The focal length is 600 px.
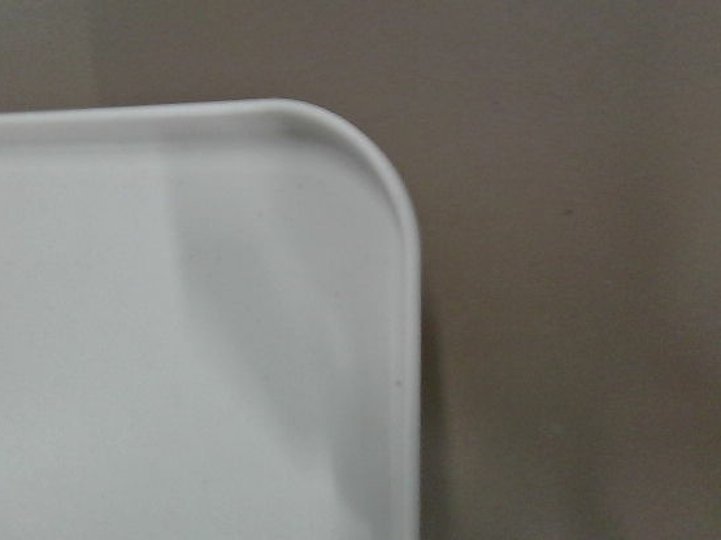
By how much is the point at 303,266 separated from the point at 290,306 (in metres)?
0.015

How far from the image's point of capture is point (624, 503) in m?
0.257

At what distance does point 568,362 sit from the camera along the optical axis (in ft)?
0.825

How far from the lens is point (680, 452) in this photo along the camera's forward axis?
245mm

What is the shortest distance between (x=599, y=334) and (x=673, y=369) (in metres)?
0.031

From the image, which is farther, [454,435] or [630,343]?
[454,435]

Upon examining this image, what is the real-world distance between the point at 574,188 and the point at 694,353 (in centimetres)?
7.9

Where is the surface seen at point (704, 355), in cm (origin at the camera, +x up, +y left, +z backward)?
(-3.3, -13.4, -23.4)

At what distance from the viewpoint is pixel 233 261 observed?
214 mm

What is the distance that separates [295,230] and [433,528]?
0.545 feet

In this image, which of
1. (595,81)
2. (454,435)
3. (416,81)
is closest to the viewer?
(595,81)

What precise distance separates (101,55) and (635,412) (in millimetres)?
291

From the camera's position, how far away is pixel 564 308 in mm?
247

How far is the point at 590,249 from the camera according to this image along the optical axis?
23.9cm

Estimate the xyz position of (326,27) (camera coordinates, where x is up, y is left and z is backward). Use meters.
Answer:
(0.102, 0.014, -0.251)

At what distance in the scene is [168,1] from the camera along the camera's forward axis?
27.1 cm

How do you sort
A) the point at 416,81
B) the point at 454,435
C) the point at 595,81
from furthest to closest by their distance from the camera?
the point at 454,435
the point at 416,81
the point at 595,81

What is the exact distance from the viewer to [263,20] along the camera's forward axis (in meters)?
0.259

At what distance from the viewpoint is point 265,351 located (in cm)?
21.4

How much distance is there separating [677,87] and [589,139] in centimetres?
3.4

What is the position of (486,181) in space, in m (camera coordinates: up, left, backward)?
(0.036, -0.052, -0.245)

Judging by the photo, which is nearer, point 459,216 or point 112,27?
point 459,216

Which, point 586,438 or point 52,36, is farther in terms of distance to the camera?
point 52,36
